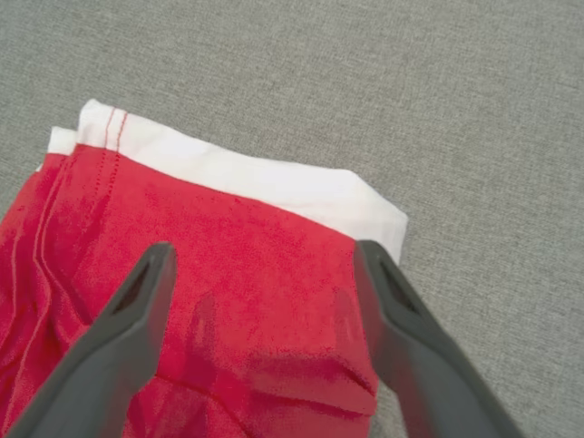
Query: I need to know: is the red cloth at 255,309 nearer the camera than the spot at 346,108 is? Yes or no?
Result: yes
Query: Is the spot at 153,116 out past 0.1 m from the camera? Yes or no?
Result: yes
Query: Do you think the spot at 195,195 or the spot at 383,155 is closer to the camera?
Result: the spot at 195,195
